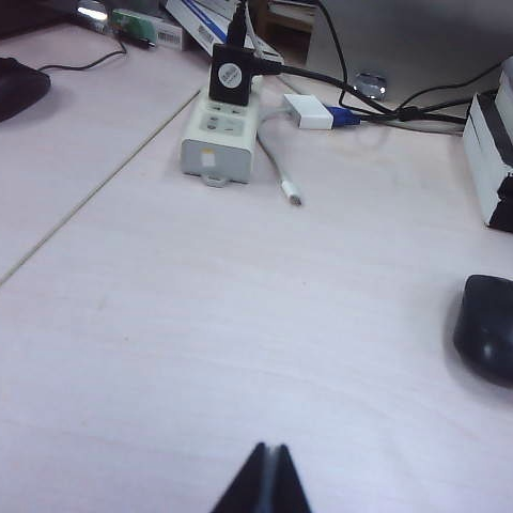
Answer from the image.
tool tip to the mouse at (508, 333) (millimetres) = 218
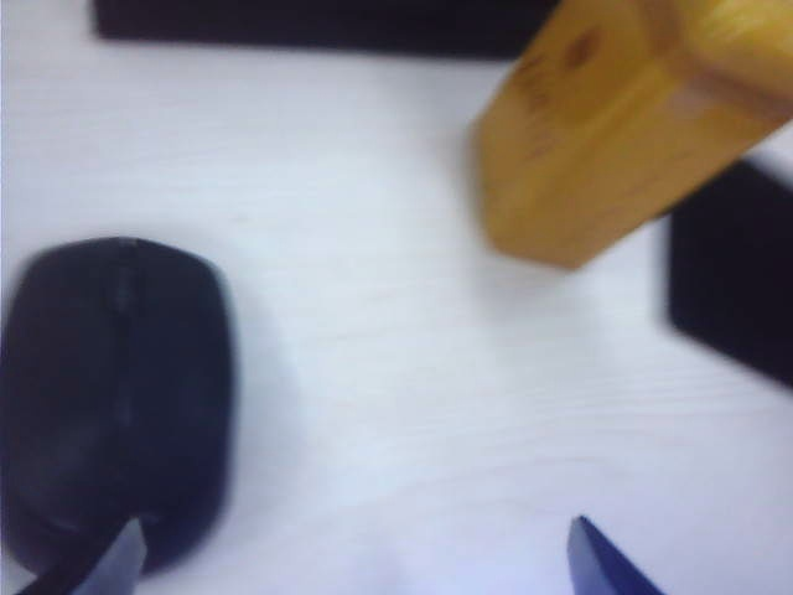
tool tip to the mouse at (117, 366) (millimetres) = 87
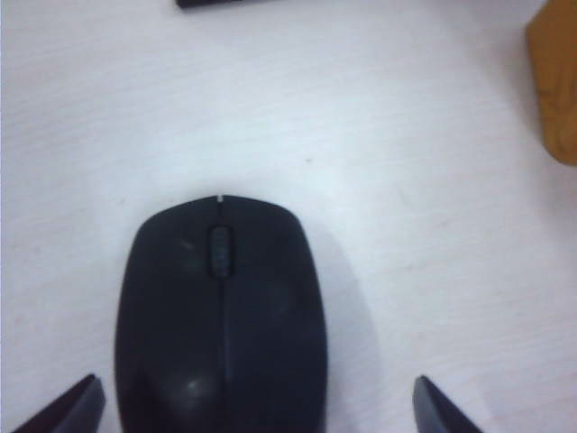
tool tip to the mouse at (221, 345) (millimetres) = 19
